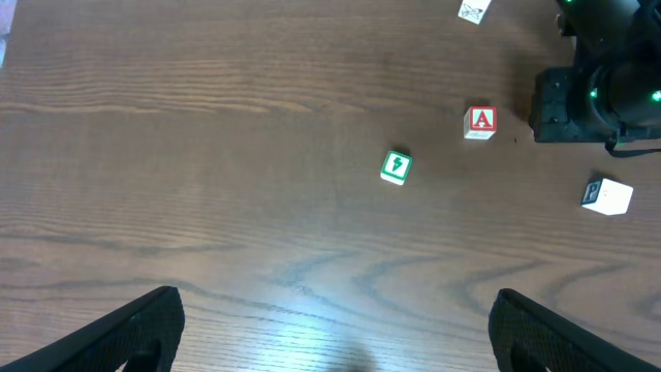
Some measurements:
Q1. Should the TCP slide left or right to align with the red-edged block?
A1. right

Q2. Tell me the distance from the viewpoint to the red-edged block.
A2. 387 mm

